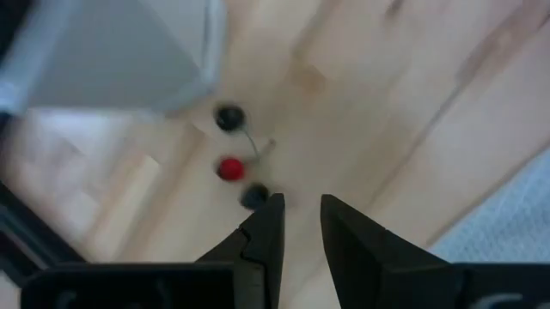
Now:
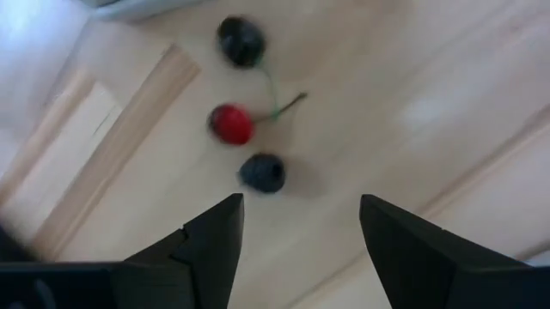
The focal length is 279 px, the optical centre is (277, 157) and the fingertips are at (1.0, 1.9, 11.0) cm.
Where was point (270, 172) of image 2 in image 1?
[257, 195]
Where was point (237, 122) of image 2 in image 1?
[234, 165]
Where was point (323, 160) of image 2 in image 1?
[293, 183]
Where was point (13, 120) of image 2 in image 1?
[91, 187]
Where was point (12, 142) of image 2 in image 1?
[92, 202]
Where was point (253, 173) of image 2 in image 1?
[249, 198]
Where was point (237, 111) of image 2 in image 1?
[233, 158]
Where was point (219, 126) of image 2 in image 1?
[221, 170]
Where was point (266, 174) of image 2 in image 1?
[257, 198]
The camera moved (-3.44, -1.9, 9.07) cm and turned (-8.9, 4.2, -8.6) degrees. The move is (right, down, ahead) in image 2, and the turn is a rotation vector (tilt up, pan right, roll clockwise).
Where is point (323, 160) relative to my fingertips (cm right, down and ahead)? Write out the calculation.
In image 1: (293, 183)
Lens distortion: small
Corrected for the turn = (293, 183) rotated by (8.9, -4.2, 8.6) degrees = (272, 140)
Disparity in x = 272 − 323 = -51 px
Pixels from centre = 272 − 277 = -5 px
Depth = (focal length × move right − pixels from centre × move ahead) ÷ disparity = (279 × (-3.44) − (-5) × 9.07) ÷ (-51) = (-959.76 − (-45.35)) ÷ (-51) = -914.41 ÷ (-51) = 17.9 cm
Right of the camera = (x − centre x) × depth ÷ focal length = (323 − 277) × 17.9 ÷ 279 = 3.0 cm
Down from the camera = (y − centre y) × depth ÷ focal length = (160 − 157) × 17.9 ÷ 279 = 0.2 cm
From the fingertips = (right, down, depth) − fingertips = (3.0, 0.2, 17.9) − (1.0, 1.9, 11.0) = (2.0, -1.7, 6.9) cm
Is that point where the fingertips would close? no
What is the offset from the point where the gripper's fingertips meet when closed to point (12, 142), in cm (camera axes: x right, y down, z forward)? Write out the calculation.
In image 1: (92, 202)
Lens distortion: small
Corrected for the turn = (92, 202) rotated by (8.9, -4.2, 8.6) degrees = (60, 129)
Disparity in x = 60 − 12 = 48 px
Pixels from centre = 60 − 277 = -217 px
Depth = (focal length × move right − pixels from centre × move ahead) ÷ disparity = (279 × (-3.44) − (-217) × 9.07) ÷ 48 = (-959.76 − (-1968.19)) ÷ 48 = 1008.43 ÷ 48 = 21.0 cm
Right of the camera ≈ -20.2 cm
Down from the camera ≈ -1.1 cm
From the fingertips = (right, down, depth) − fingertips = (-20.2, -1.1, 21.0) − (1.0, 1.9, 11.0) = (-21.2, -3.0, 10.0) cm
Is that point where the fingertips would close? no
